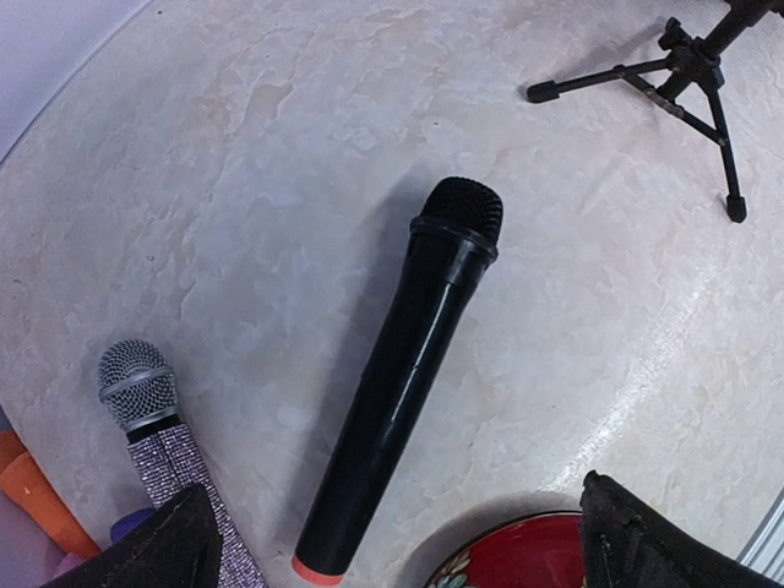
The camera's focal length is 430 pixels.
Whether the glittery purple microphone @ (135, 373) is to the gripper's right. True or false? False
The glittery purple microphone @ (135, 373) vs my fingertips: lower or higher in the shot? The glittery purple microphone @ (135, 373) is higher in the shot.
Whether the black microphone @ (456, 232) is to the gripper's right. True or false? True
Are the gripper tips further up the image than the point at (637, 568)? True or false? True.
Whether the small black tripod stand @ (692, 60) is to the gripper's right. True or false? True
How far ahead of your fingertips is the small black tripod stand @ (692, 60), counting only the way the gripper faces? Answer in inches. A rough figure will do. Close to 7 inches.
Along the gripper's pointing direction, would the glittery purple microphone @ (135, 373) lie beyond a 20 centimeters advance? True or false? False
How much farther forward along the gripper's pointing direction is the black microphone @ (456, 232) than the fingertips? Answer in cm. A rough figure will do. 14 centimeters more.
